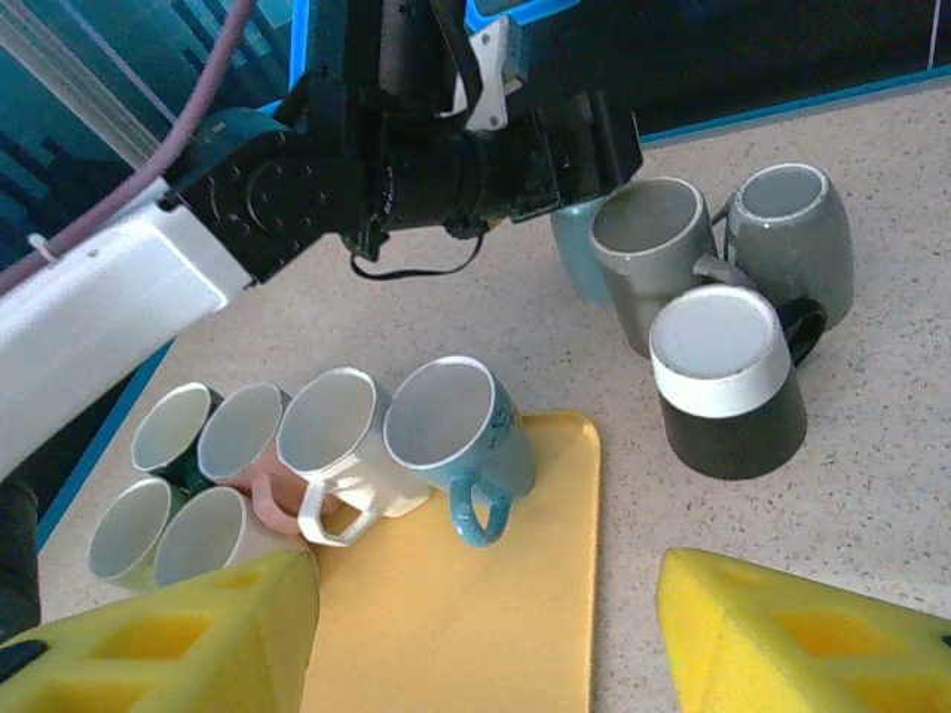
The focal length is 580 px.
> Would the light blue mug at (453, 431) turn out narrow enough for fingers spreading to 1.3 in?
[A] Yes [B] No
[B]
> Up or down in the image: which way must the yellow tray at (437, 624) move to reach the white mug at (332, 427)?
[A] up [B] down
[A]
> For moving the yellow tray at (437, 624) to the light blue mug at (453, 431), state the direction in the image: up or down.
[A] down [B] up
[B]
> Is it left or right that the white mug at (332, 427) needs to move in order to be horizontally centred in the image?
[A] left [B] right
[B]
